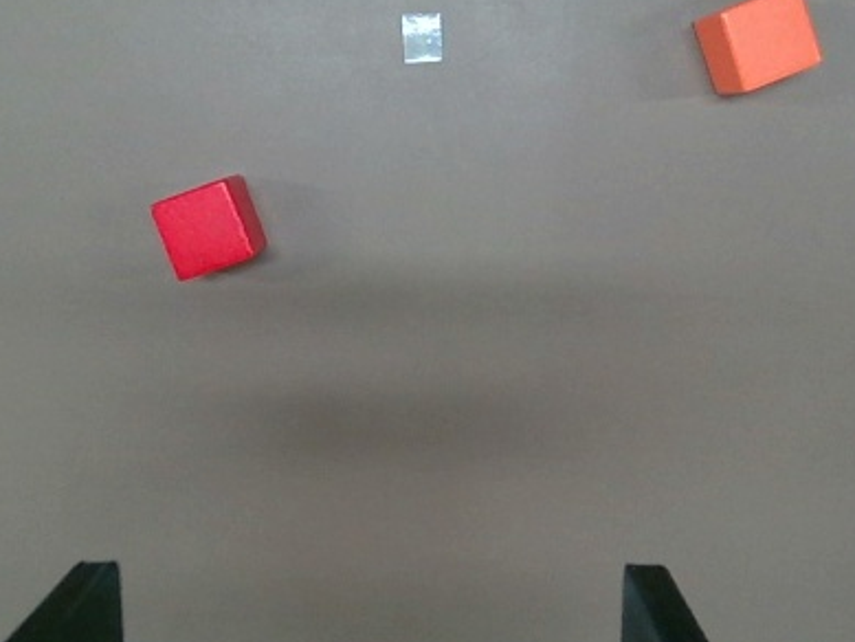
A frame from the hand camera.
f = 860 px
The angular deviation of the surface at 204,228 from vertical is 87°.
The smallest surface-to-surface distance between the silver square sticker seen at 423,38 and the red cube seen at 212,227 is 12.5 cm.
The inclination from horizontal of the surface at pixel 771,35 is 2°.
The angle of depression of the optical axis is 77°.
